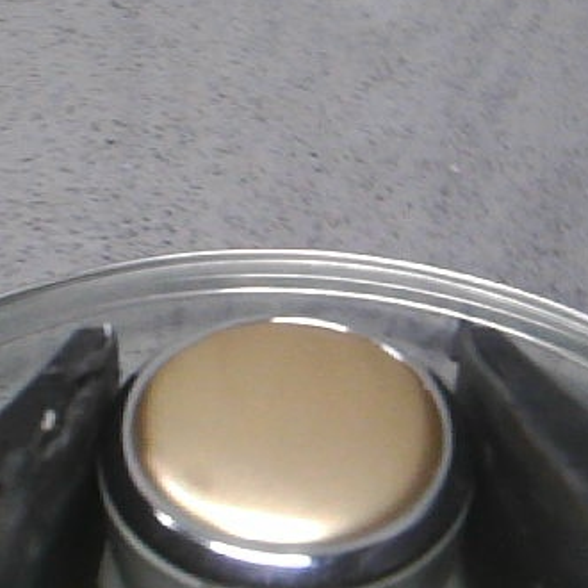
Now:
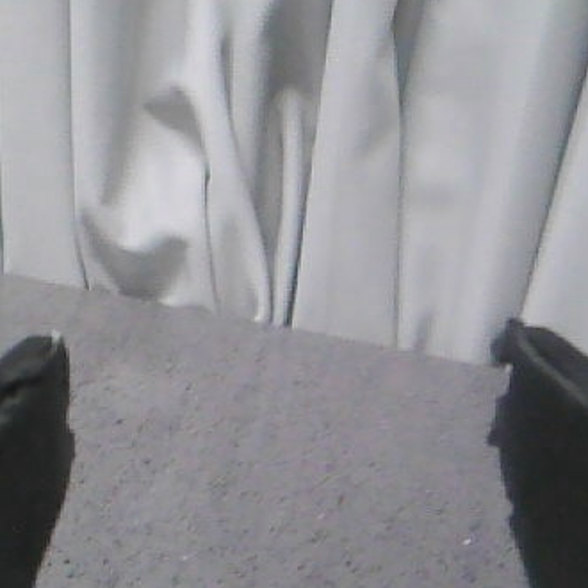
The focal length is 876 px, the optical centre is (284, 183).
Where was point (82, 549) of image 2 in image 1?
[331, 143]
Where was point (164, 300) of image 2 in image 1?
out of view
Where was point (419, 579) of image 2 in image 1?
out of view
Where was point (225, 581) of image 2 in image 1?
[507, 201]
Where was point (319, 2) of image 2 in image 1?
out of view
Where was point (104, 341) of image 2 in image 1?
out of view
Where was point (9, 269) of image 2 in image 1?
out of view
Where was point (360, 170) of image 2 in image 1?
out of view
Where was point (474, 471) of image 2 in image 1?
out of view
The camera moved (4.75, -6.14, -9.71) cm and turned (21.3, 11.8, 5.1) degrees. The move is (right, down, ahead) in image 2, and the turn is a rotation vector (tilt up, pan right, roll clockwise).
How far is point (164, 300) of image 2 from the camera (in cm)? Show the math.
Same point in image 1: out of view, so can't triangulate
Estimated depth ≈ 68.7 cm
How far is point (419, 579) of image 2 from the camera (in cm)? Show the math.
Same point in image 1: out of view, so can't triangulate
Estimated depth ≈ 41.7 cm
